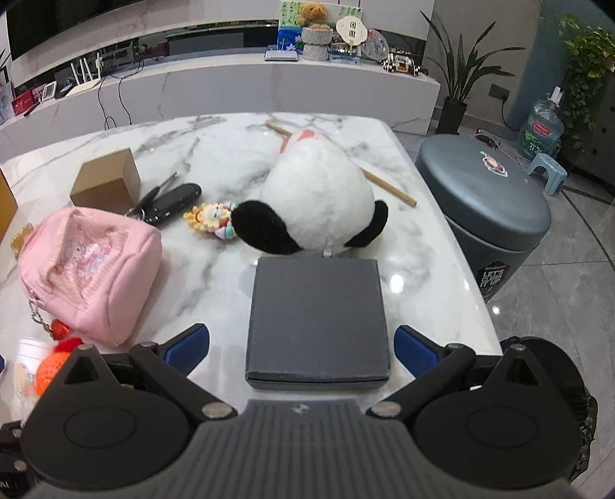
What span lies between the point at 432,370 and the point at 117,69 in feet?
5.69

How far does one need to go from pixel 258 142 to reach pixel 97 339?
0.28 m

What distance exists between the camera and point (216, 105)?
1.13 meters

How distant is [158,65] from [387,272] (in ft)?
4.88

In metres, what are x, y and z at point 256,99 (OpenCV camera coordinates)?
(-0.204, -0.706, 1.130)

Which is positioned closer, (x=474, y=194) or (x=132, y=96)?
(x=474, y=194)

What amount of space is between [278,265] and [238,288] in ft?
0.15

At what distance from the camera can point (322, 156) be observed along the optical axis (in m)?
0.19

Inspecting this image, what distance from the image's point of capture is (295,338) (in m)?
0.14

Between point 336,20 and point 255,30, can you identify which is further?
point 255,30

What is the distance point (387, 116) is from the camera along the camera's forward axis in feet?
4.00

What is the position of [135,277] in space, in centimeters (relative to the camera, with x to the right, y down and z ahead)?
(-10.4, 1.2, 15.9)

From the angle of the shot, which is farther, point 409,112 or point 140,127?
point 409,112

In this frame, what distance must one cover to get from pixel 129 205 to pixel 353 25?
4.464 feet

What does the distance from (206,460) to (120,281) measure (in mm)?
147

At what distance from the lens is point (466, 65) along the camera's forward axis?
1.01m

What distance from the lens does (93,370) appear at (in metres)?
0.06

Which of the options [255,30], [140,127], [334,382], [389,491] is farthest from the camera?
[255,30]

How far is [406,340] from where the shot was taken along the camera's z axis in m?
0.12

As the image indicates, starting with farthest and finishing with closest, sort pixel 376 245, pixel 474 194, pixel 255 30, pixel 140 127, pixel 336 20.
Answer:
1. pixel 255 30
2. pixel 336 20
3. pixel 140 127
4. pixel 474 194
5. pixel 376 245

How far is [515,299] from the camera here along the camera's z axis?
696mm

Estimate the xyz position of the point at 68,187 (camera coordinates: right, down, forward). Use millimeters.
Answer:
(-294, -89, 266)

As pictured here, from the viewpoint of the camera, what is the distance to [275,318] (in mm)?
146
